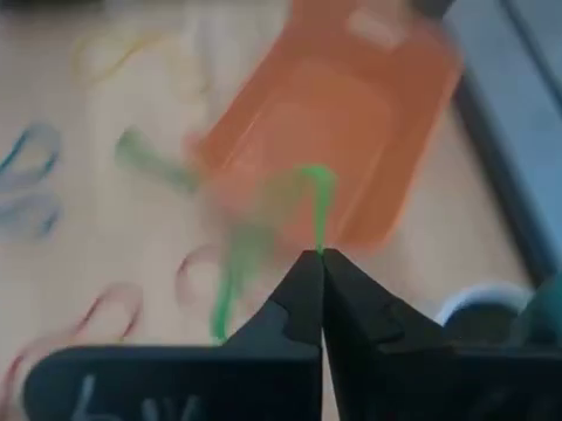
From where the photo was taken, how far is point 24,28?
33.3cm

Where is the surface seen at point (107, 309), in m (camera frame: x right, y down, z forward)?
(-0.123, 0.070, 0.266)

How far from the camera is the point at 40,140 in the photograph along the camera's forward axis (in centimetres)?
30.0

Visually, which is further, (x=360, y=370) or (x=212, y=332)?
(x=212, y=332)

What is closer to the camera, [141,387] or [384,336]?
[141,387]

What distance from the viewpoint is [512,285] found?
1.060 ft

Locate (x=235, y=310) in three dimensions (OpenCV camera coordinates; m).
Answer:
(-0.034, 0.074, 0.280)

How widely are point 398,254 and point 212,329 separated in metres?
0.161

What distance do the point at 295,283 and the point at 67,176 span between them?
0.276 metres

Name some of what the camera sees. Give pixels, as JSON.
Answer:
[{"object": "green rubber band", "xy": [302, 200]}]

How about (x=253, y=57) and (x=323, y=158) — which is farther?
(x=253, y=57)

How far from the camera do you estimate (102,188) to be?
0.295 meters

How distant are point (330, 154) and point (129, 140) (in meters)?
0.172

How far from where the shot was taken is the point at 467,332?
0.234 m

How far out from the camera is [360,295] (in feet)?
0.251

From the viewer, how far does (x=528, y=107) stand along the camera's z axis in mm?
1222

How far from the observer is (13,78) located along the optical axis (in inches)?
12.39

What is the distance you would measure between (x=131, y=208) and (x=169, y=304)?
0.264 feet
